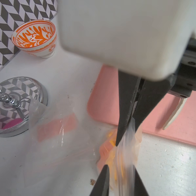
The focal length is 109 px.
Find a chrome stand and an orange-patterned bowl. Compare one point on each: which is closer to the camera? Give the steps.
Chrome stand: at (12, 105), depth ≈ 26.5 cm
Orange-patterned bowl: at (34, 39), depth ≈ 34.8 cm
Comparison: 26.5 < 34.8
Closer: chrome stand
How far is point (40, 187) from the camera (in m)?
0.215
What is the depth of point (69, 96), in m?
0.290
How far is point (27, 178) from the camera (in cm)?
22.3
